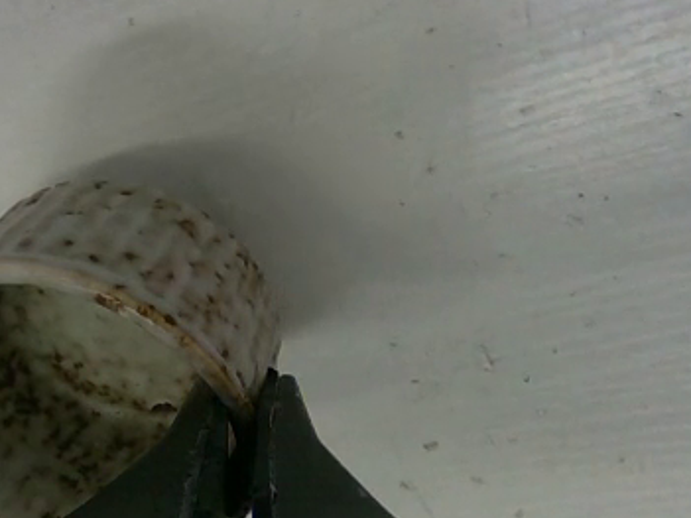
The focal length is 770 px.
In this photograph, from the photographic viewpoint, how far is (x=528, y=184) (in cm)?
15.5

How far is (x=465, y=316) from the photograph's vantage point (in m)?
0.17

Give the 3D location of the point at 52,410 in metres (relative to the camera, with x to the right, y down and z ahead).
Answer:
(-0.067, 0.034, 0.168)

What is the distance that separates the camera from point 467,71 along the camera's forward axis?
14.6 cm

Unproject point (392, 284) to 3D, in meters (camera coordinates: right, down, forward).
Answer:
(0.010, 0.006, 0.169)

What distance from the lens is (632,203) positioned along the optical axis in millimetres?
155

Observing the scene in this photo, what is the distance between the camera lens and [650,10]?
0.14 metres

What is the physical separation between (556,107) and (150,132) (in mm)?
80

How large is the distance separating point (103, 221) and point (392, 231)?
0.06m

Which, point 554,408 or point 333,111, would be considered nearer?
point 333,111

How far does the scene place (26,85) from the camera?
0.15 metres

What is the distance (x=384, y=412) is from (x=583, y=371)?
4.7 cm

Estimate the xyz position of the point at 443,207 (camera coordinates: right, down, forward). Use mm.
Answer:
(20, -10, 159)

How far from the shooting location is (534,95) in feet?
0.48

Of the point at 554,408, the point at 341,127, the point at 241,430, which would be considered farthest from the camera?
the point at 554,408

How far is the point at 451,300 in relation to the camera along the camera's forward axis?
0.555 ft

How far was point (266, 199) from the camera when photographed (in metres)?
0.16

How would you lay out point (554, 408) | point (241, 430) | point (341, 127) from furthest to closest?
1. point (554, 408)
2. point (341, 127)
3. point (241, 430)

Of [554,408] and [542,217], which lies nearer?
[542,217]

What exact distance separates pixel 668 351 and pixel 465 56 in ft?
0.26

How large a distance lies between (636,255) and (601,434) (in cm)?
4.7

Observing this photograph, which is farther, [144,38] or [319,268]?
[319,268]

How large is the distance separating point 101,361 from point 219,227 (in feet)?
0.15
